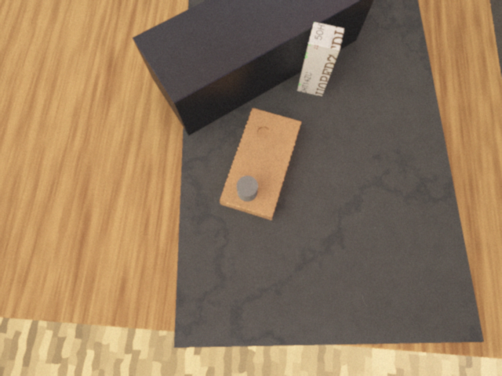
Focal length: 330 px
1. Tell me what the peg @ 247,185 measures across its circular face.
0.8 inches
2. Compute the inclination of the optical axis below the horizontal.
74°
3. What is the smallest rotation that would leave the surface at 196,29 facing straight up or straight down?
0°
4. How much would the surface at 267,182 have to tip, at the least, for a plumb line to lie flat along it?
90°
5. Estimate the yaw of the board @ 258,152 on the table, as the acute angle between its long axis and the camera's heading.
19°
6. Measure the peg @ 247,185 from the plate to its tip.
0.9 inches
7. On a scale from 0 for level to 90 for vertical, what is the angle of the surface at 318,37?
0°
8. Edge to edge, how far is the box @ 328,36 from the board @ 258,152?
1.8 inches
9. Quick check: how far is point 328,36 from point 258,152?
5.2 inches
